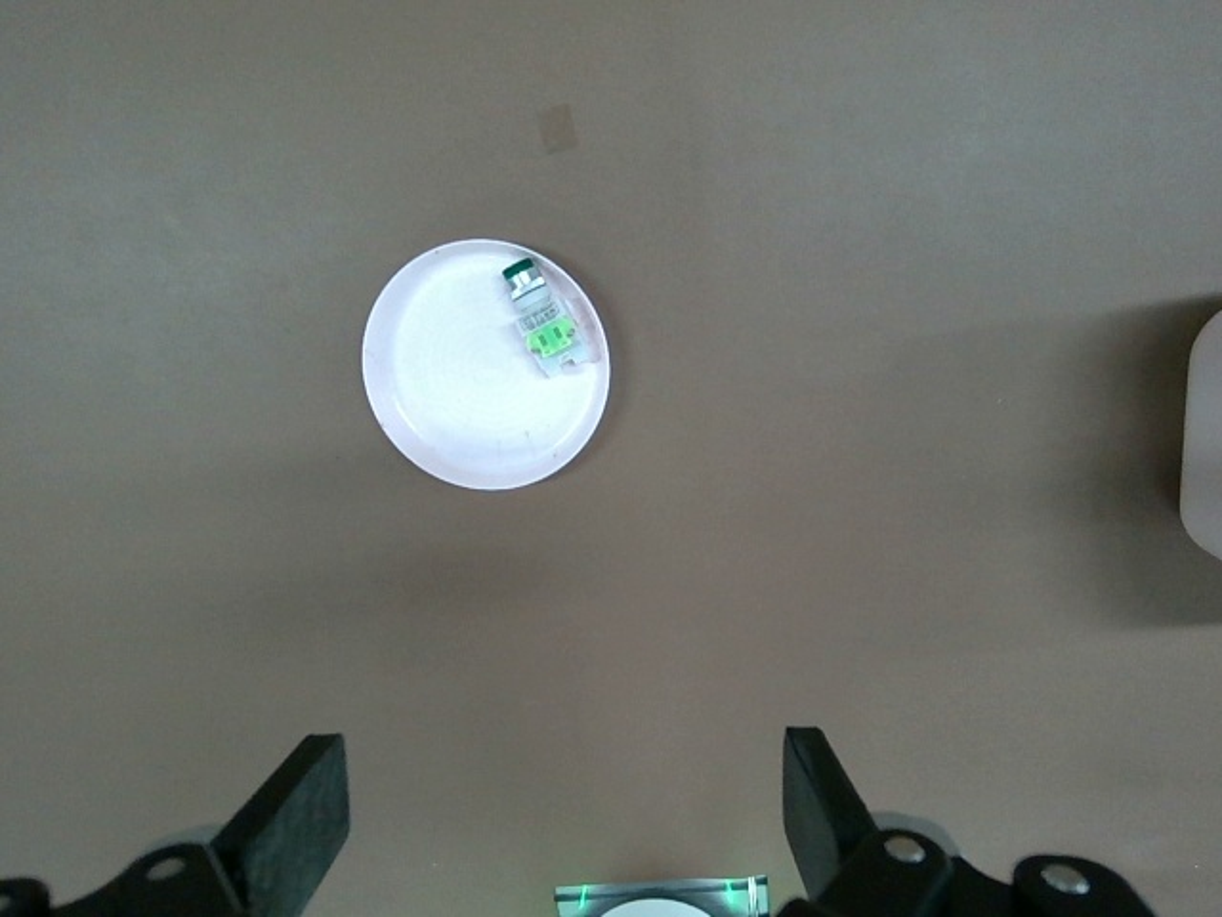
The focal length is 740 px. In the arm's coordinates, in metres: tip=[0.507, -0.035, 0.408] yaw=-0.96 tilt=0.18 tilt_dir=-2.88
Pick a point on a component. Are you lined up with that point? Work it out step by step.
Component: pixel (535, 323)
Going straight down, the gripper lands at: (636, 411)
Error right in the picture ≈ -0.069 m
Error up in the picture ≈ 0.068 m
Picture right, in the arm's axes = (cos(yaw), sin(yaw)) = (cos(-0.96), sin(-0.96)) = (0.574, -0.819)
Picture up, in the arm's axes = (-sin(yaw), cos(yaw)) = (0.819, 0.574)
Move = error right × picture right + error up × picture up = -0.069 × (0.574, -0.819) + 0.068 × (0.819, 0.574) = (0.016, 0.096) m
New position = tip + move = (0.507, -0.035) + (0.016, 0.096) = (0.523, 0.061) m
Length of the move = √(0.016² + 0.096²) = 0.097 m
Lined up (within 0.02 m)? 0.097 ≥ 0.02, so no
